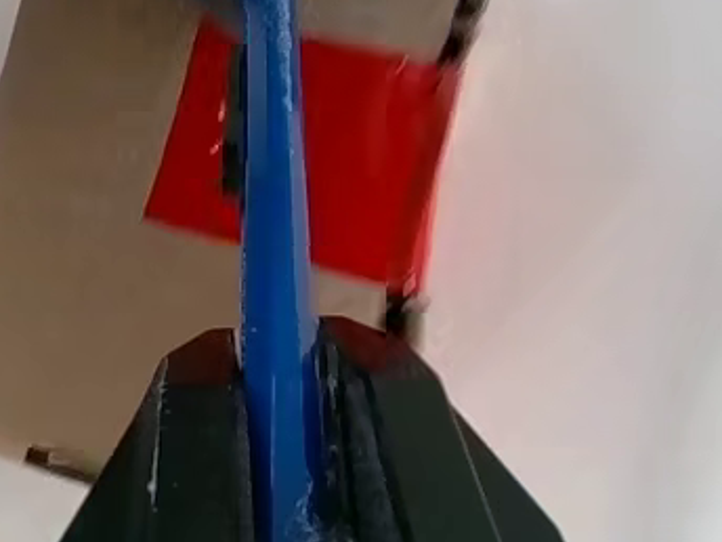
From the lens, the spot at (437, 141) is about 15.1 centimeters away.
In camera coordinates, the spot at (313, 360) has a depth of 7.8 centimeters.
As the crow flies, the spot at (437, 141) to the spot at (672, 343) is 10.1 centimeters.
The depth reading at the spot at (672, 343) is 21.8 centimeters.
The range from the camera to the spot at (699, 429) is 21.7 centimeters.
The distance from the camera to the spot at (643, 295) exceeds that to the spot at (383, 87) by 6.8 centimeters.
